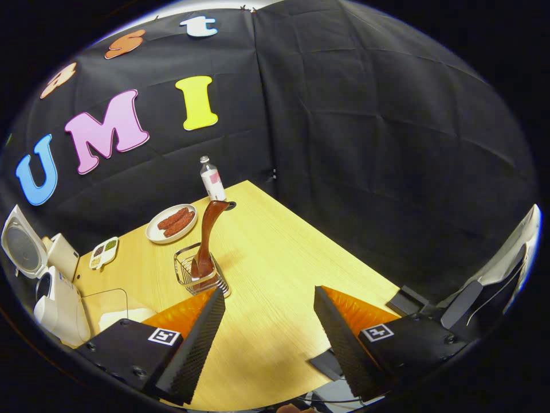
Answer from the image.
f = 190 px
Which of point <266, 298> and the yellow table @ <277, 269> is at the greater distance from the camera?
Answer: The yellow table @ <277, 269>.
Which of the small bottle @ <211, 179> and the wooden spoon @ <207, 235> is at the greater distance from the camera?
Answer: The small bottle.
Which of point <204, 152> and point <203, 285> is at the greater distance from the camera?
Answer: Point <204, 152>.
Which of point <156, 318> and point <321, 172> is at the greater distance from the camera?
Answer: Point <321, 172>.
Find the depth of point <364, 194>.
Answer: 28.0 inches.
How much distance separates the camera from point <366, 162>?
Answer: 25.0 inches.
